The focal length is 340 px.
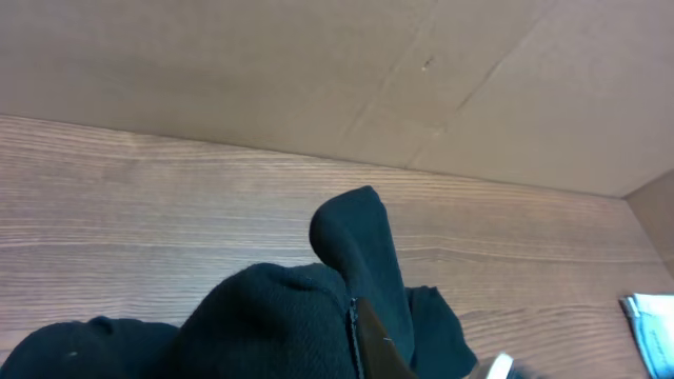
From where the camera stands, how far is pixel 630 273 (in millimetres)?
730

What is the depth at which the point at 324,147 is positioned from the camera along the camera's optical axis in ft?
1.81

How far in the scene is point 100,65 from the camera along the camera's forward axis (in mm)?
374

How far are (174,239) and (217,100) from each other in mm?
183

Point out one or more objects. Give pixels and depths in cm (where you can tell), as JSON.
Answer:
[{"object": "black fabric", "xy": [274, 327]}, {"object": "cardboard wall", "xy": [316, 75], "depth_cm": 42.6}]

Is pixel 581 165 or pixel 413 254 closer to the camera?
pixel 413 254

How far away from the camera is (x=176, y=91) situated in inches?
16.47

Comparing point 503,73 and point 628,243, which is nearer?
point 503,73

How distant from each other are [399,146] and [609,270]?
0.54m

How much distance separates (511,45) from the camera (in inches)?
16.92

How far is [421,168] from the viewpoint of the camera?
2.104 ft

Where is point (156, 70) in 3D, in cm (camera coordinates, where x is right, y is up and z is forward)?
(-20.8, 13.8, 38.9)

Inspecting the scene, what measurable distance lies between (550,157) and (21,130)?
843 millimetres

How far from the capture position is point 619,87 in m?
0.53

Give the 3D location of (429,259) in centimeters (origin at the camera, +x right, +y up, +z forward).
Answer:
(14.6, -11.1, 54.9)

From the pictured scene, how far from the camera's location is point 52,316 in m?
0.34

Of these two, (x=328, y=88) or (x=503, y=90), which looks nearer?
(x=328, y=88)

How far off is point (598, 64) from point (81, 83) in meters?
0.67
